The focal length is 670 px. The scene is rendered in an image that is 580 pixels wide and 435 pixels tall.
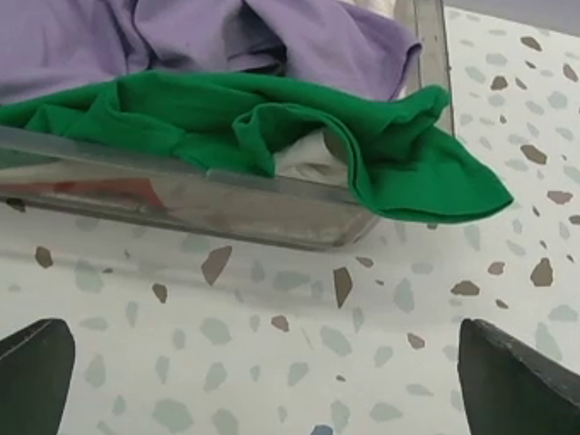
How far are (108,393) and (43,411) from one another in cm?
20.5

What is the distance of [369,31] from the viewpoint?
1.296 feet

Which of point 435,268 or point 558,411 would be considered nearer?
point 558,411

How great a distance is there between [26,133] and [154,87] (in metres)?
0.06

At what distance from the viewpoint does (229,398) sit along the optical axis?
1.107 ft

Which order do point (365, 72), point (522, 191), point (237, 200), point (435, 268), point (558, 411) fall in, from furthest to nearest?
point (522, 191)
point (435, 268)
point (365, 72)
point (237, 200)
point (558, 411)

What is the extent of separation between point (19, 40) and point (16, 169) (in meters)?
0.07

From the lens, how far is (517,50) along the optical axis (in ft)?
1.79

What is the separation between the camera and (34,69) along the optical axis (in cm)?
34.2

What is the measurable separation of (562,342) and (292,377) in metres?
0.17

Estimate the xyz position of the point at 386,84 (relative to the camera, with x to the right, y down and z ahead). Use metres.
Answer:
(0.055, -0.076, 0.381)

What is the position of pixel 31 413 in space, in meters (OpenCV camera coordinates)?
(-0.049, 0.037, 0.125)

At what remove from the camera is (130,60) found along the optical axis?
1.151 ft

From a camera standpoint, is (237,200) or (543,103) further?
(543,103)

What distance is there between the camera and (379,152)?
0.31 metres

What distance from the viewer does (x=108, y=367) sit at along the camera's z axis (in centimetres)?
33.3

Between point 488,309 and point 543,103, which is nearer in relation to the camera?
point 488,309

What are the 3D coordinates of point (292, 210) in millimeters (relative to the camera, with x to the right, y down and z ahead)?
(1, -3, 349)

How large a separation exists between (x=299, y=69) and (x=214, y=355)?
158 millimetres

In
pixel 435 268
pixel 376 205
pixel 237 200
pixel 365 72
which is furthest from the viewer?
pixel 435 268

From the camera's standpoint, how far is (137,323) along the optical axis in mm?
349

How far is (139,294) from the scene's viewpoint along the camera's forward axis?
359 mm

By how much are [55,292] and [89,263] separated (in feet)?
0.08
